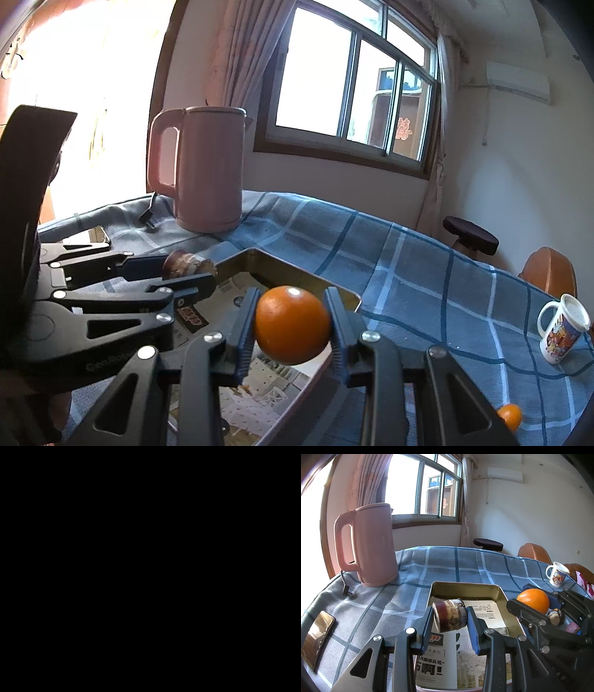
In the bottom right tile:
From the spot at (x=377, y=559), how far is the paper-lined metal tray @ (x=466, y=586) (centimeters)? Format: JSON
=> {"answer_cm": 23.7}
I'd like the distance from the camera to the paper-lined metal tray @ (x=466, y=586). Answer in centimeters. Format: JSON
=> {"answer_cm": 23.7}
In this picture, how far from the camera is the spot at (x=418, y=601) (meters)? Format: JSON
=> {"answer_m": 0.240}
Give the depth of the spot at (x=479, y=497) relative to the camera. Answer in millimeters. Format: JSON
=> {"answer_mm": 2019}
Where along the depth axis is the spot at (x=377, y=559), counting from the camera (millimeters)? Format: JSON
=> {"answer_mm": 257}
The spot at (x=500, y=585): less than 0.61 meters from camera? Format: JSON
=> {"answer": true}
